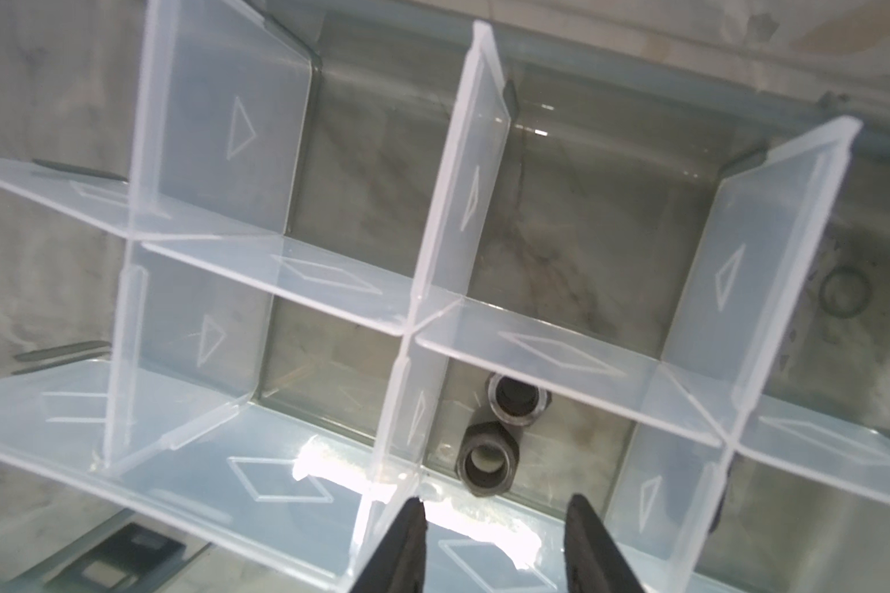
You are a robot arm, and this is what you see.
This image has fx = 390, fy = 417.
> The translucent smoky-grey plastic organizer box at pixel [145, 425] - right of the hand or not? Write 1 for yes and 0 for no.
0
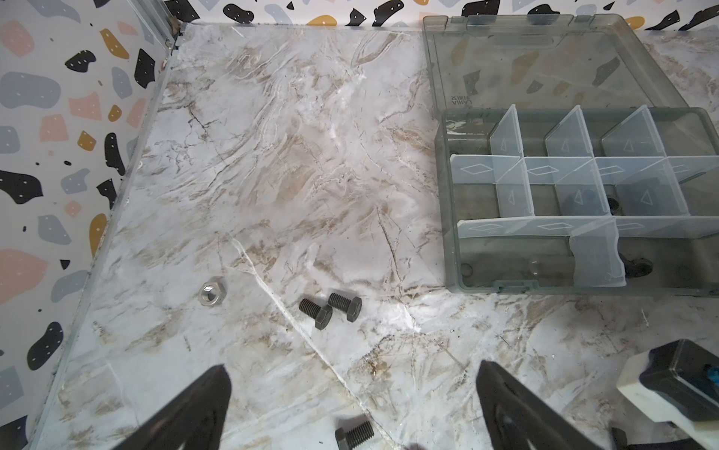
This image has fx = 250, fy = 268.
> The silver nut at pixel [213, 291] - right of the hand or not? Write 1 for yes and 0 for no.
0
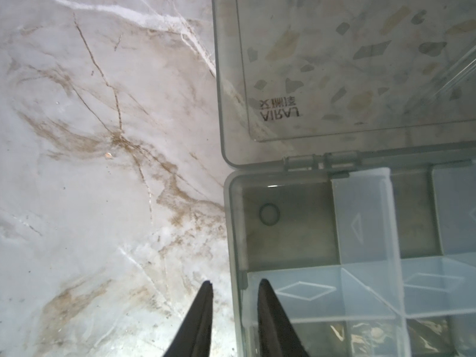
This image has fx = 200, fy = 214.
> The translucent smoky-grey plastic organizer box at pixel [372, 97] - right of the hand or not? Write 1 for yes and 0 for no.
1
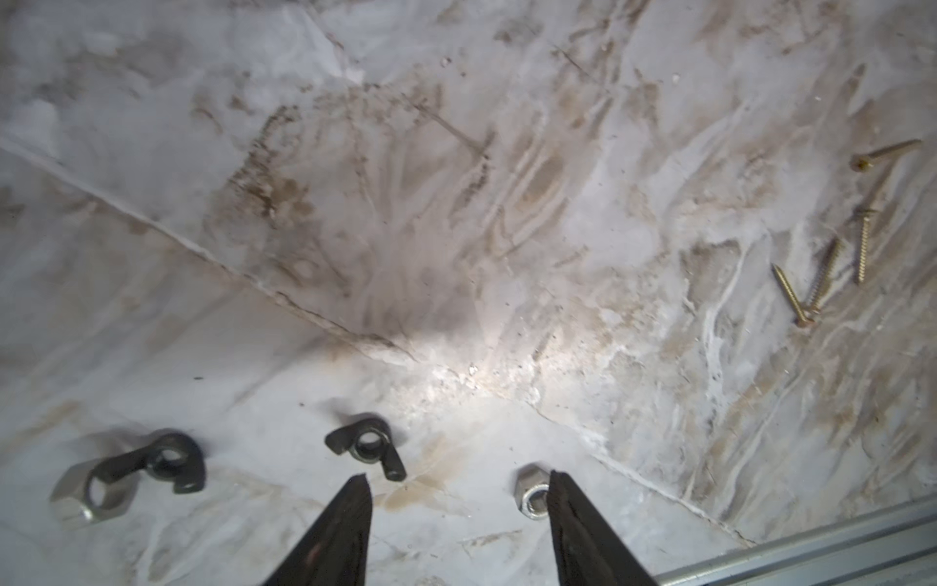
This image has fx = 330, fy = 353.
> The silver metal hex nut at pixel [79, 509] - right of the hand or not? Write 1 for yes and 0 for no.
0
